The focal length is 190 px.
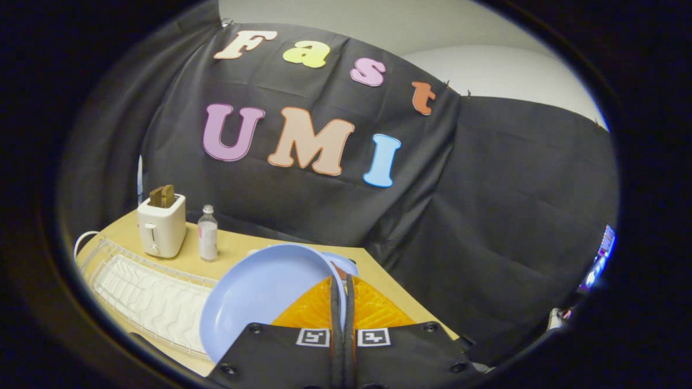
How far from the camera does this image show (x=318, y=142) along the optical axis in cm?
86.1

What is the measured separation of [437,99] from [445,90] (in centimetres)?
13.6

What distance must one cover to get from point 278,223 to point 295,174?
28.8 centimetres

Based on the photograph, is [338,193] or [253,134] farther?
[338,193]

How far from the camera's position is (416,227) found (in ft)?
3.687

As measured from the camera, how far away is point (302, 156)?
848 millimetres

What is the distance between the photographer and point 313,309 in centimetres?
8.6

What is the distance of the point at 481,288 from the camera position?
2.206 feet

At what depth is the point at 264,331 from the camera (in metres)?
0.054

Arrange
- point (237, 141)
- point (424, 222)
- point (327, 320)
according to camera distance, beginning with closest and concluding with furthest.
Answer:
point (327, 320) < point (237, 141) < point (424, 222)

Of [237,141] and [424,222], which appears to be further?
[424,222]

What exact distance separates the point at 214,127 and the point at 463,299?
1.597m

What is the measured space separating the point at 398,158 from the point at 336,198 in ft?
1.424

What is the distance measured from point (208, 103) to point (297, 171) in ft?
2.046

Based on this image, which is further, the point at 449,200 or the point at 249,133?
the point at 449,200

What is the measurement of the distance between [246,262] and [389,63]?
131.8 cm

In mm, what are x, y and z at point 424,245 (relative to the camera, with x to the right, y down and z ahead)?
(484, 355, 1056)

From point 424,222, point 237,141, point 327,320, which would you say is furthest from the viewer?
point 424,222

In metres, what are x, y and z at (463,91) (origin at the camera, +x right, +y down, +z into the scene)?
(0.904, -0.923, 1.039)

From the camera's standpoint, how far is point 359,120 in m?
0.909

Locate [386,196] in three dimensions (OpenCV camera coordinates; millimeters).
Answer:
(218, 10, 995)

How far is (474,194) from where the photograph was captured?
3.005 ft

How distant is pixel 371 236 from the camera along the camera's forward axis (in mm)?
1038
